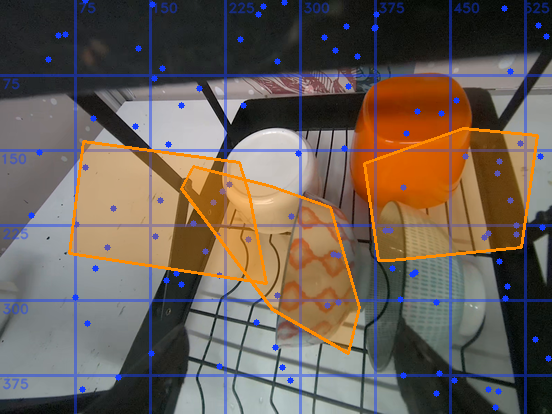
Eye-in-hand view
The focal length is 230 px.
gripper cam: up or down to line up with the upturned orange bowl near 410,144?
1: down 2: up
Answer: 2: up
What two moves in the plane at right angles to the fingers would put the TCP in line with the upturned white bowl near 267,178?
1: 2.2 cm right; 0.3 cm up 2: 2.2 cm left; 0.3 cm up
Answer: 2: 2.2 cm left; 0.3 cm up
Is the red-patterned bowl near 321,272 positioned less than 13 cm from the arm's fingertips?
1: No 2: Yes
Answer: 2: Yes
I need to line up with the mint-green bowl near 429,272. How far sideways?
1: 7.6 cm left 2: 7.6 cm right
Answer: 2: 7.6 cm right
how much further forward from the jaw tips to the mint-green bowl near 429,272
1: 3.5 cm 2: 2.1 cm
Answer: 1: 3.5 cm
